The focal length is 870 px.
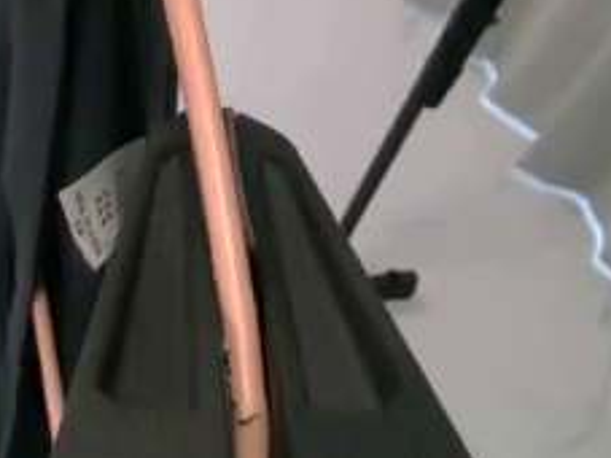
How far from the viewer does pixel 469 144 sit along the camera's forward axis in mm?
1831

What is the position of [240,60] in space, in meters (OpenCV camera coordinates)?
(-0.138, -0.349, 1.786)

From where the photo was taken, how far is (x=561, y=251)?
171.8cm

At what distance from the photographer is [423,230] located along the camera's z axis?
1.645 m

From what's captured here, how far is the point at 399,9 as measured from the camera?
205.0 centimetres

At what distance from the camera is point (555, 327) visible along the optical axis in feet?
5.226

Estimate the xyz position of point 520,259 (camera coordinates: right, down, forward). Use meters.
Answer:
(0.374, 0.051, 1.670)

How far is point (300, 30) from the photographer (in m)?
1.900

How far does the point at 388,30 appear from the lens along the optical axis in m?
1.995

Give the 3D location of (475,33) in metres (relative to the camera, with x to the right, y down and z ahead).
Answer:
(0.188, -0.226, 1.035)

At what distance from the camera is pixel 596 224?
1773 mm

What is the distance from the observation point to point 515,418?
4.752 feet
